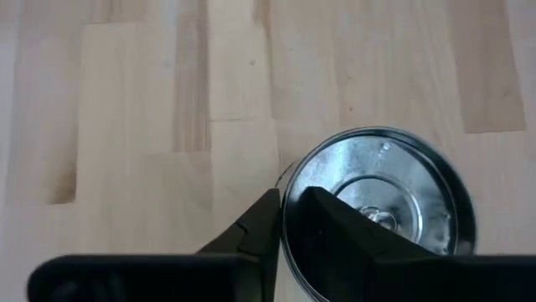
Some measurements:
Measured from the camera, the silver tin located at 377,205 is 10.4 centimetres away.
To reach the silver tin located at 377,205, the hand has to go right.
